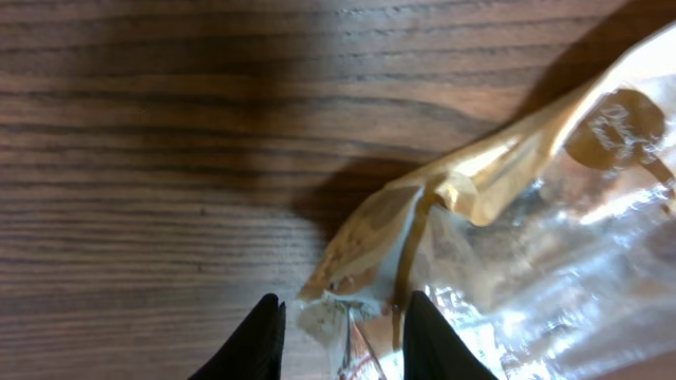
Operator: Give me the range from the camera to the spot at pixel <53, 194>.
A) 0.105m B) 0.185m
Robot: A)
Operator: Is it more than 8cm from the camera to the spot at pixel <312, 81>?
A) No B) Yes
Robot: B)
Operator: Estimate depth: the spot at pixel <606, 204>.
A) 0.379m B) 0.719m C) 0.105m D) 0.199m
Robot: C)
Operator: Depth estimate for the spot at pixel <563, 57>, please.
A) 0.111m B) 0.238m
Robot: A)
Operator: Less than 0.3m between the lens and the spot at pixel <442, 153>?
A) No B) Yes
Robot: B)
